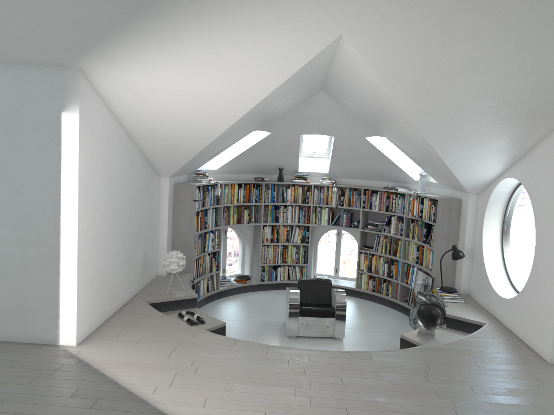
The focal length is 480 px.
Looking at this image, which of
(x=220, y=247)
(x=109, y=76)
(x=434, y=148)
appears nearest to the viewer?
(x=109, y=76)

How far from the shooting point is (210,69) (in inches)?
166

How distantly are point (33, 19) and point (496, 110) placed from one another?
4.12 meters

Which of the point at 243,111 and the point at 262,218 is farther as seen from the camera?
the point at 262,218

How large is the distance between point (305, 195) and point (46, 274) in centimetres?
528

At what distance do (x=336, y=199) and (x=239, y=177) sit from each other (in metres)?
1.82

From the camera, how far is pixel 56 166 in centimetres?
442

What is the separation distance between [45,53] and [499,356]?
5165 millimetres

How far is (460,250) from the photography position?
6.67 m

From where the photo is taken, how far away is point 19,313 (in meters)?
4.57

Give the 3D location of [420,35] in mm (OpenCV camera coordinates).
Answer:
(1078, -1181, 3599)

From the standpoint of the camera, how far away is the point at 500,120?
4747 millimetres

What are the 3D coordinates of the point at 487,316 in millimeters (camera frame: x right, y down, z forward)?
(2654, 1558, 6056)

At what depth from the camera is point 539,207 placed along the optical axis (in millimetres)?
5086

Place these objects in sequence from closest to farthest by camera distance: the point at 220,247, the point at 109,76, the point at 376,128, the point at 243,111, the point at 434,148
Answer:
the point at 109,76 < the point at 243,111 < the point at 434,148 < the point at 376,128 < the point at 220,247

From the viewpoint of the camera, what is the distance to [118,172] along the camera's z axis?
540cm

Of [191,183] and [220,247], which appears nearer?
[191,183]

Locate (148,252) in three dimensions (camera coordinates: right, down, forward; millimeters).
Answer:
(-1785, 820, 6661)

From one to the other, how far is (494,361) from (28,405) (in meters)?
4.15

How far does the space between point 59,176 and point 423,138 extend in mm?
3753

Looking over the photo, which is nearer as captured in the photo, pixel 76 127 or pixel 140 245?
pixel 76 127

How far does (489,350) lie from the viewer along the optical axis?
16.3 ft

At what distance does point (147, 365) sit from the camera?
4.25 meters
